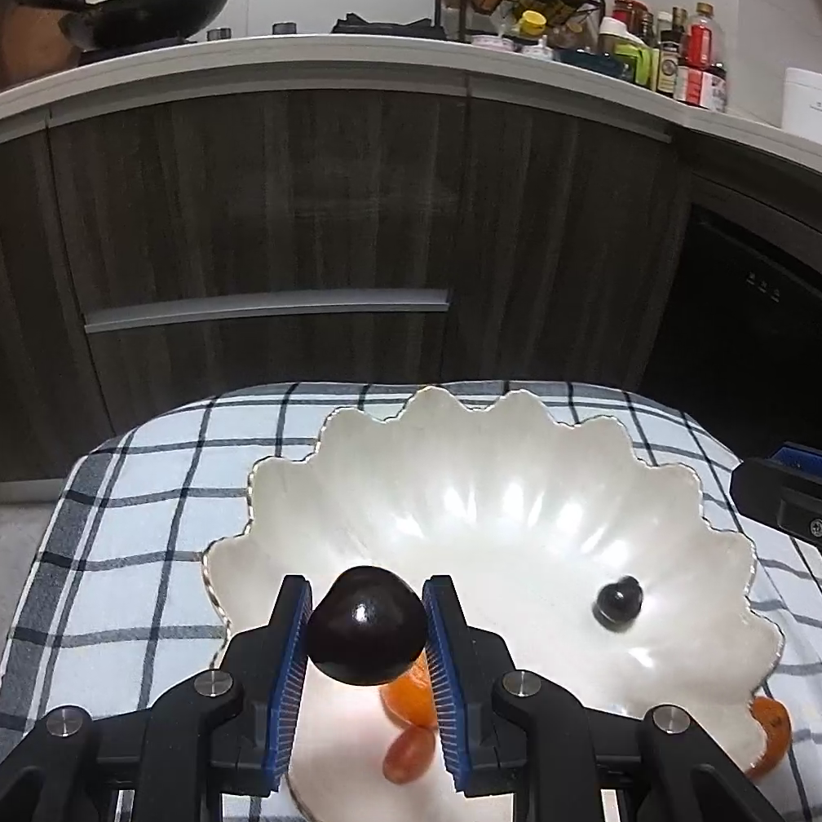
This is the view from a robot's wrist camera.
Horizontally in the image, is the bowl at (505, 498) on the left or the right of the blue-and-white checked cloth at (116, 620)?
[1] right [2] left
1
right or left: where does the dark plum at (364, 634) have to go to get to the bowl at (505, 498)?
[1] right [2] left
1
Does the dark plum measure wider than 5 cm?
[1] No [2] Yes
1
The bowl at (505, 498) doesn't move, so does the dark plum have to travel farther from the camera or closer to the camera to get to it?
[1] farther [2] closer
1
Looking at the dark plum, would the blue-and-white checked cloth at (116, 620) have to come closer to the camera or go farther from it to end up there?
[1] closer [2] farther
1
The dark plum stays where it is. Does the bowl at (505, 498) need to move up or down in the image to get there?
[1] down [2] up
1
